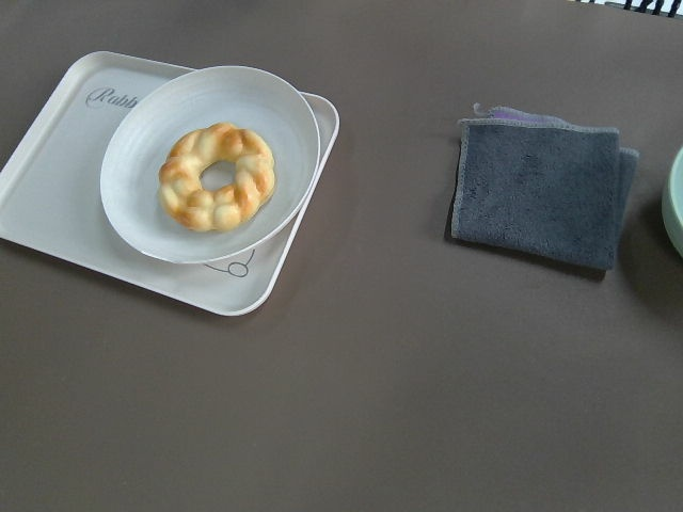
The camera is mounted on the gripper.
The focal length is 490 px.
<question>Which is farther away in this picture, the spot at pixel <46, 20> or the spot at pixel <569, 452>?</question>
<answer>the spot at pixel <46, 20></answer>
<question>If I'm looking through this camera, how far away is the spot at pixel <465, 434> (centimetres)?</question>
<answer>34.6 cm</answer>
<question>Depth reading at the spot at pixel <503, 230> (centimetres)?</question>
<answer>38.3 cm</answer>
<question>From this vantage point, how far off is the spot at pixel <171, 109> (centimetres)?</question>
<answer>47.5 cm</answer>
